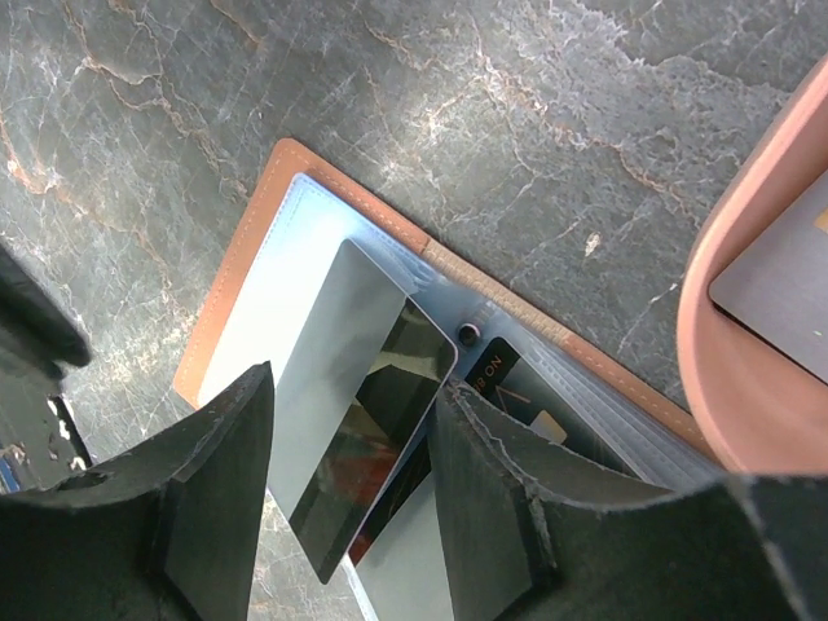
<question>Quick one: fingertip distance to the black VIP credit card @ [503, 378]?</question>
<answer>41 millimeters</answer>
